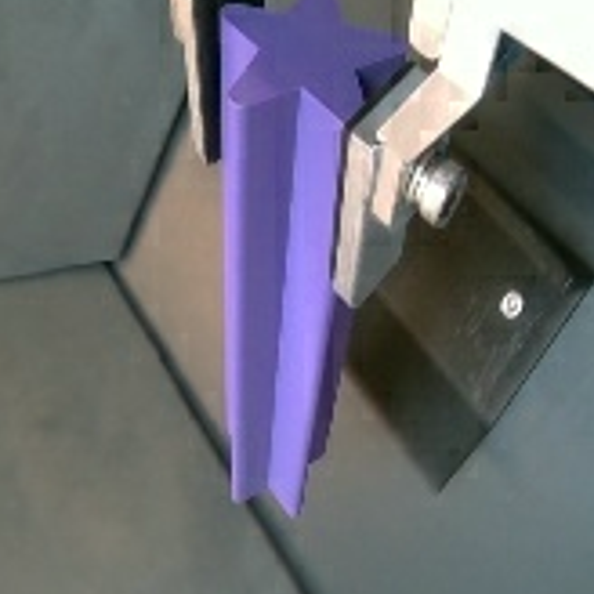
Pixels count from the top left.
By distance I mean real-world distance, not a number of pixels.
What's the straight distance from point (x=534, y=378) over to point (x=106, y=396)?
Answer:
297 millimeters
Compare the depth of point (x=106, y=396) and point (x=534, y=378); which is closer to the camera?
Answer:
point (x=534, y=378)
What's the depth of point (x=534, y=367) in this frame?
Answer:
296 millimeters
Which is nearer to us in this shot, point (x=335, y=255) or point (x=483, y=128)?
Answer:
point (x=335, y=255)
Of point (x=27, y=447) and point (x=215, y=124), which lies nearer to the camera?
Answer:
point (x=215, y=124)
